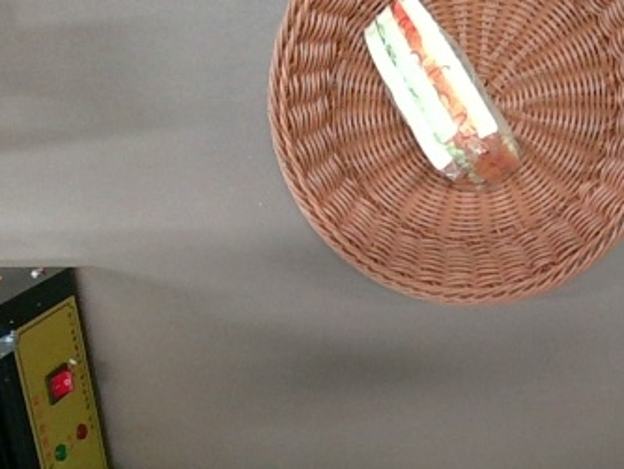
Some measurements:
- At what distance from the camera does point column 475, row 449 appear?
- 637 millimetres
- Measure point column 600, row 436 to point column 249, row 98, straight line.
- 421 millimetres
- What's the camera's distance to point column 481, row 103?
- 459 millimetres
